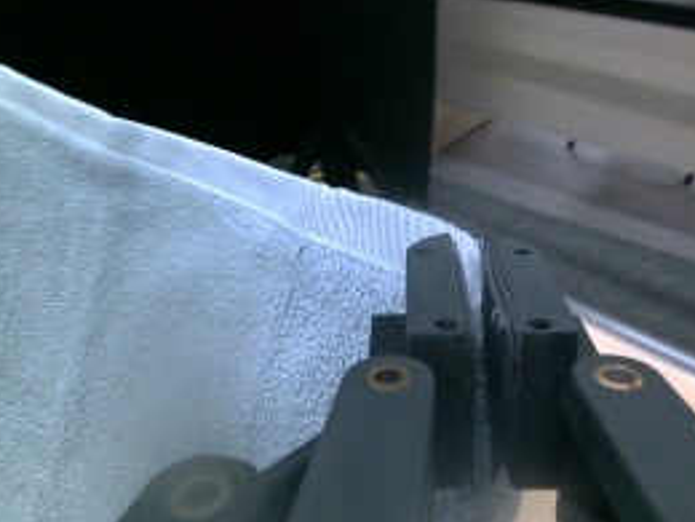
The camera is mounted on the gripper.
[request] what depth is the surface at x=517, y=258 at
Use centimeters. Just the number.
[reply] 10.6
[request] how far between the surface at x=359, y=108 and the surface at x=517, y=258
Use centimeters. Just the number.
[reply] 147.8
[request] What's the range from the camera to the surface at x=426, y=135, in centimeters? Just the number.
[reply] 143.8
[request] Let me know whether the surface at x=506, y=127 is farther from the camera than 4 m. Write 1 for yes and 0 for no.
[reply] 0
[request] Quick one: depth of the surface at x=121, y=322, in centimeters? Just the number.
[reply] 21.6
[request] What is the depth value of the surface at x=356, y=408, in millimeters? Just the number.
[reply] 67
